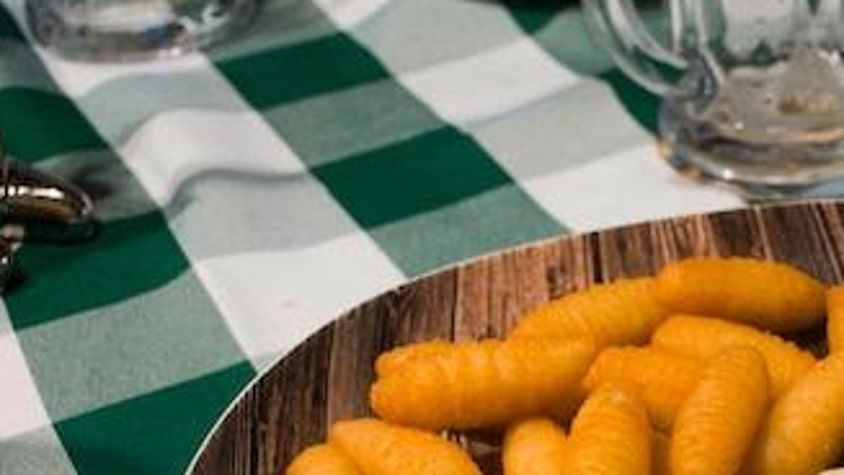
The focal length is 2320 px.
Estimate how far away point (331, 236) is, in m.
0.793
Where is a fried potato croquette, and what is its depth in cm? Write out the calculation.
Pixel: (483, 383)
Edges: (370, 398), (592, 362)
Size in the image = √((592 − 370)² + (398 − 362)²) = 225 px
Actual size ≈ 5.9 cm
Distance from the camera = focal length × actual size ÷ size in the image = 2320 × 5.9 ÷ 225 = 60.8 cm
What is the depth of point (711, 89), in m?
0.798
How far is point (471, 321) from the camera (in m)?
0.668
